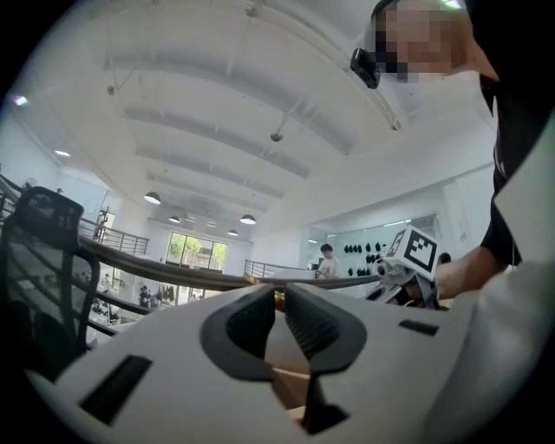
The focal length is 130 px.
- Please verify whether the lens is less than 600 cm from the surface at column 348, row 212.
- yes
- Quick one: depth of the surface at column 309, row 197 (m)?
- 3.620 m
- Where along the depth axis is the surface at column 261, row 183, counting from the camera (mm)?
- 4584 mm
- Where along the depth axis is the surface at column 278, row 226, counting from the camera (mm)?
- 4739 mm
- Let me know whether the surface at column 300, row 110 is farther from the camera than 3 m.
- no
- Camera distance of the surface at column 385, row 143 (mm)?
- 1840 mm
